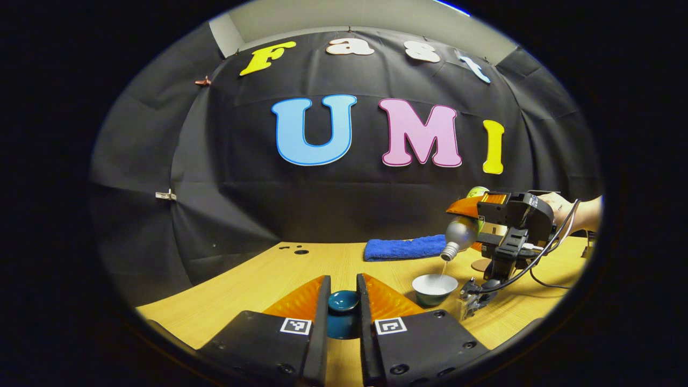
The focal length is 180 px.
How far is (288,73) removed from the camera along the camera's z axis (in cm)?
55.4

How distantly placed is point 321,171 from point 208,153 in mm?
503

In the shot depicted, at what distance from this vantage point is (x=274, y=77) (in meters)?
0.55

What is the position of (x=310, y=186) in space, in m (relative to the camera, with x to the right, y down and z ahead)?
(-0.142, -0.045, 0.654)

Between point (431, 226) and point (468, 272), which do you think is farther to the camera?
point (431, 226)

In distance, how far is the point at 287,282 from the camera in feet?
1.14

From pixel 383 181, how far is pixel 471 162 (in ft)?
1.48

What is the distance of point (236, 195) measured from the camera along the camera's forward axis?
61.1 centimetres

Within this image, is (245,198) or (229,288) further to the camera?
(245,198)

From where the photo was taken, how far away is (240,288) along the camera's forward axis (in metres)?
0.27

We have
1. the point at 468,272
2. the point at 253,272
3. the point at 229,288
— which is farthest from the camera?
the point at 253,272

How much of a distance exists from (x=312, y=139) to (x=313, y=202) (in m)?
0.28

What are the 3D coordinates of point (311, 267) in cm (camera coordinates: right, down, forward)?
(-10.4, 23.1, 45.6)

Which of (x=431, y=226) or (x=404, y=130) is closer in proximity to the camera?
(x=404, y=130)

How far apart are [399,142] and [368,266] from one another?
0.52 metres

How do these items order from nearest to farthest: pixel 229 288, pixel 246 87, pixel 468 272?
pixel 229 288 < pixel 468 272 < pixel 246 87

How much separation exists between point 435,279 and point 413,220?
45.4 centimetres

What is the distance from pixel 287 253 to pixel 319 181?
329 mm

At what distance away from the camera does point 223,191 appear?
0.59m

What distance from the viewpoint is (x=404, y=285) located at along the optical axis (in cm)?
32.5

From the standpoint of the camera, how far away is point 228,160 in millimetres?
579

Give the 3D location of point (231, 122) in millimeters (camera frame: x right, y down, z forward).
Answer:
(-492, -362, 553)

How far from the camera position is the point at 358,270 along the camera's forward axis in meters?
0.43
